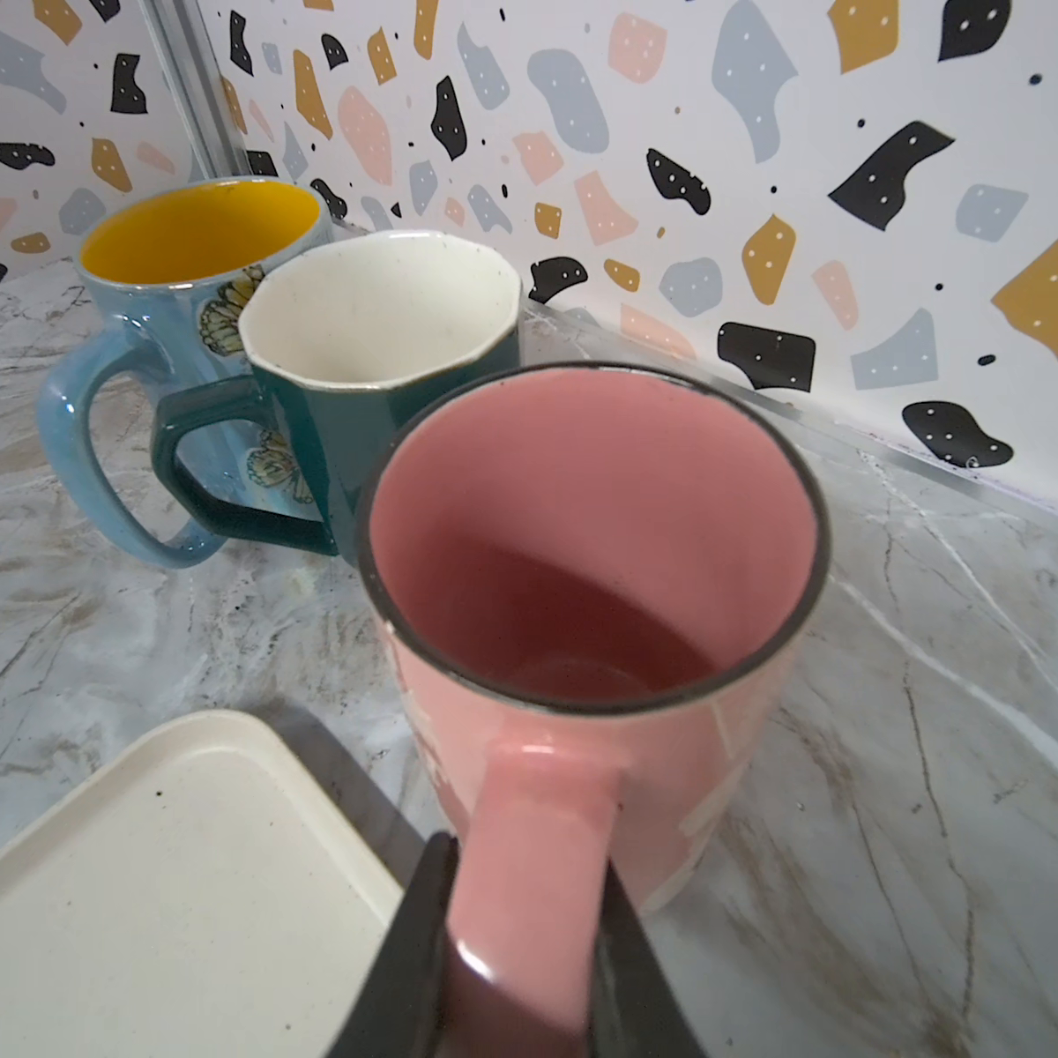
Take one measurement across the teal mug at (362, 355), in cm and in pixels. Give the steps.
Real size: about 12.2 cm
Opposite edges: (214, 533), (459, 239)
Apparent size = sqrt((459 - 214)^2 + (533 - 239)^2) = 383 px
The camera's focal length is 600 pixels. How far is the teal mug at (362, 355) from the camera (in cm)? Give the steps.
Distance from the camera = focal length * real size / apparent size = 600 * 12.2 / 383 = 19.1 cm
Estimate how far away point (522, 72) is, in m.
0.345
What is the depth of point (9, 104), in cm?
45.6
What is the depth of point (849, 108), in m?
0.257
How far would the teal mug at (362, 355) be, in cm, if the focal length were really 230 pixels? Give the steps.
Distance from the camera = focal length * real size / apparent size = 230 * 12.2 / 383 = 7.3 cm
